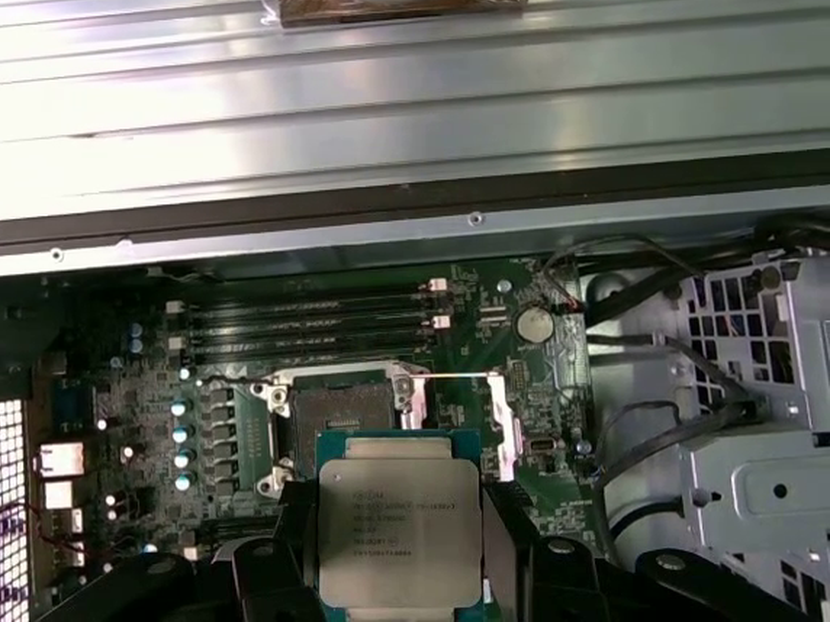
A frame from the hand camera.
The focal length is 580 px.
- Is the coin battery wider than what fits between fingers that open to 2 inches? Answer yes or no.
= no
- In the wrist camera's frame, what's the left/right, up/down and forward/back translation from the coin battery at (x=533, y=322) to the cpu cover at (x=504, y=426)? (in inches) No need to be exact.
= 1 to the left / 2 down / 0 back
